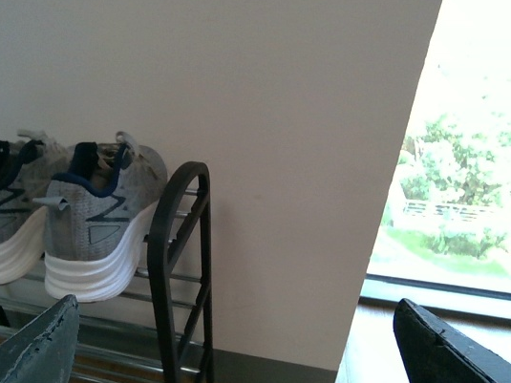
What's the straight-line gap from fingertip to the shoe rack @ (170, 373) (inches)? approximately 14.5 inches
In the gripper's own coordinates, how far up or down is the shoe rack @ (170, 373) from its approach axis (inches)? down: 11.7 inches
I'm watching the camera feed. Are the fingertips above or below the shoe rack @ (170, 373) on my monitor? above
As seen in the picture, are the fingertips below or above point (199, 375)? above
